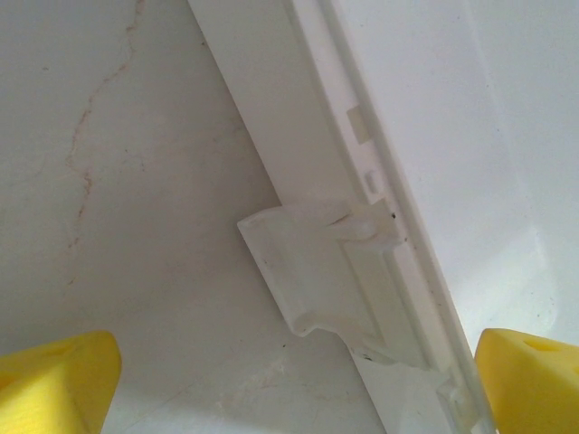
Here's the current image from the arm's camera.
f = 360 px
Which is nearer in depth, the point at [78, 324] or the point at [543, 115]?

The point at [78, 324].

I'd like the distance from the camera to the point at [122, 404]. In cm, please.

Approx. 11.5 centimetres.

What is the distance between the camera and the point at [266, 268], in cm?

Approx. 13.5 centimetres.

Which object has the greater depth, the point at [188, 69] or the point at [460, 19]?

The point at [460, 19].

